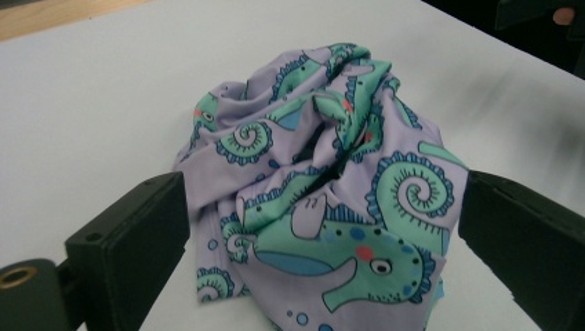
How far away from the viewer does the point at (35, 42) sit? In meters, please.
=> The point at (35, 42) sits about 0.276 meters away.
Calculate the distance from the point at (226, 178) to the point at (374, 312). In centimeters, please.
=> I'd say 10.9 centimeters.
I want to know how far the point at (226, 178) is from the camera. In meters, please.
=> About 0.184 meters.
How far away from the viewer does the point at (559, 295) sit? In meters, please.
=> About 0.063 meters from the camera.
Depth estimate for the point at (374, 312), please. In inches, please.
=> Around 5.6 inches.
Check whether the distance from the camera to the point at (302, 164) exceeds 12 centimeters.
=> Yes.
